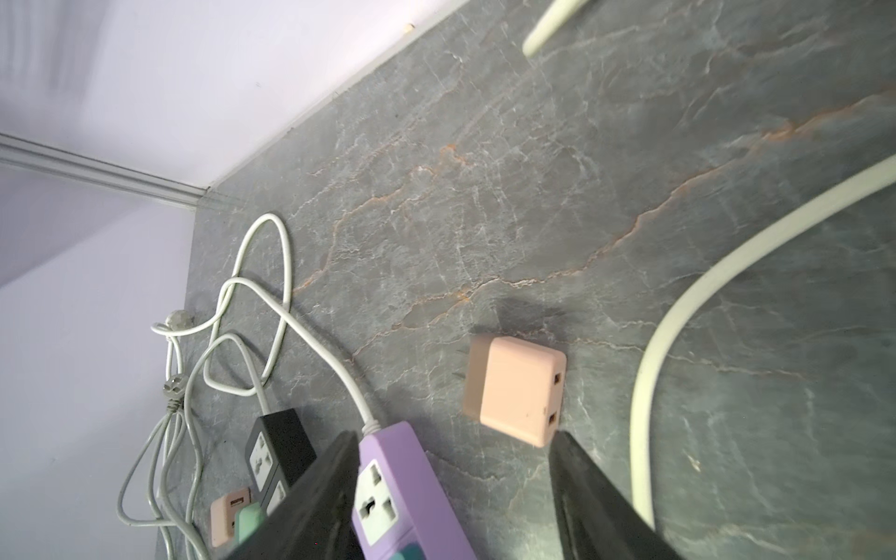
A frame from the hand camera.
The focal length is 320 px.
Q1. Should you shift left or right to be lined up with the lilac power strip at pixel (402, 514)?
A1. Left

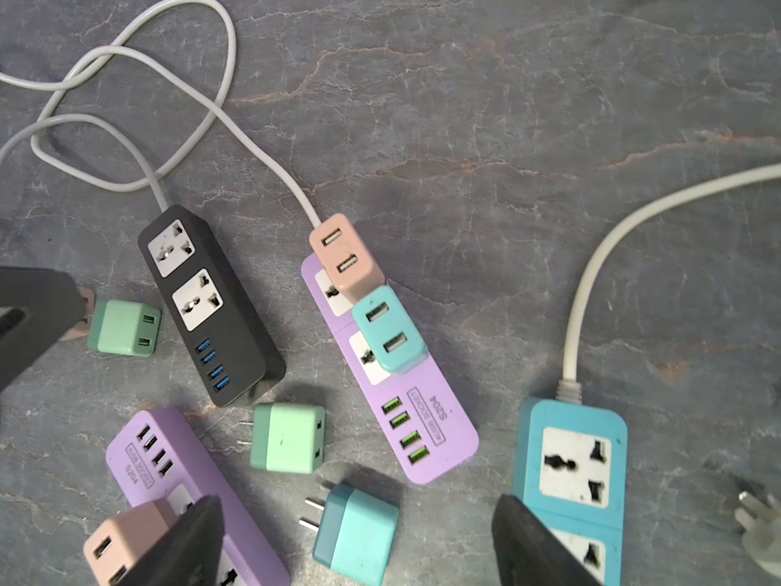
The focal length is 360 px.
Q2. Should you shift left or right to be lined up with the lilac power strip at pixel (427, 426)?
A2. Right

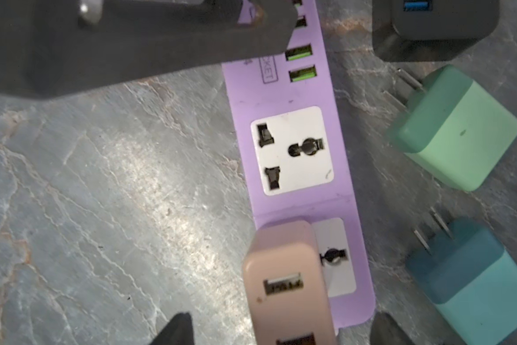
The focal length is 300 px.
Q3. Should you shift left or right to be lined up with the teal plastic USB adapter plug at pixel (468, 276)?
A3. Right

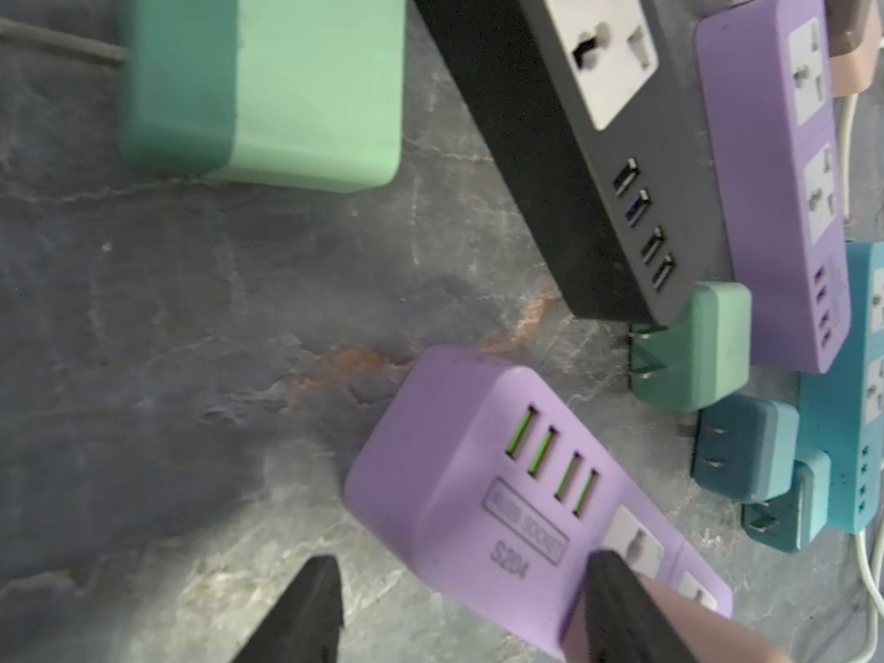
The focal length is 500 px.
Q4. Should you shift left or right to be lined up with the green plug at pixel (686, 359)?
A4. Right

